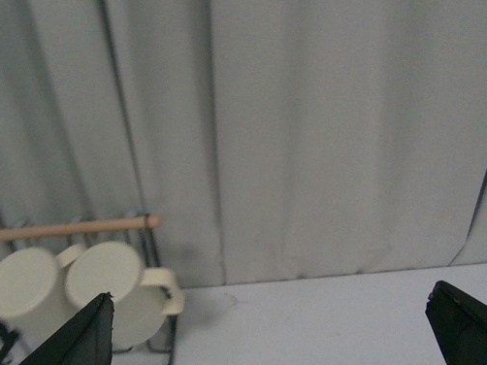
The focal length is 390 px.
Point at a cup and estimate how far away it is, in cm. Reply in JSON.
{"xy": [110, 267], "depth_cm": 37.2}
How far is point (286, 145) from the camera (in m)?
0.432
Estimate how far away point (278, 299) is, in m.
0.538
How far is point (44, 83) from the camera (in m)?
0.404
